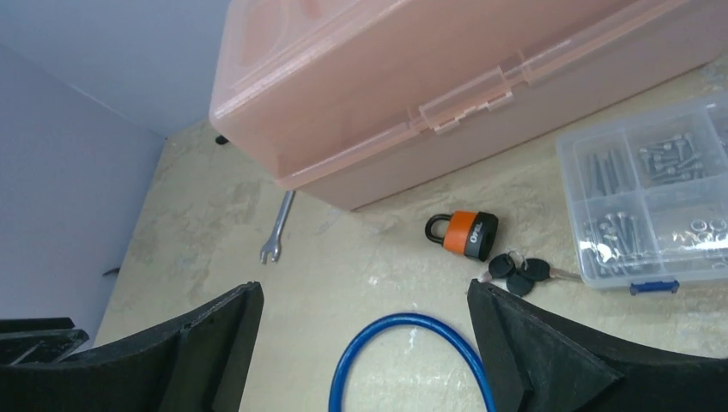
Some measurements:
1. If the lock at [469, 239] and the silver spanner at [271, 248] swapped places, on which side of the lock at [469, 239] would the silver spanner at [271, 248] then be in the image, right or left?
Right.
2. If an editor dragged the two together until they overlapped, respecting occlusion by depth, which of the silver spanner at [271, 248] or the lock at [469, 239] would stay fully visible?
The lock.
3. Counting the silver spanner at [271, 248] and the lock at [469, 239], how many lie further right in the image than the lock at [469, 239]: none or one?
None.
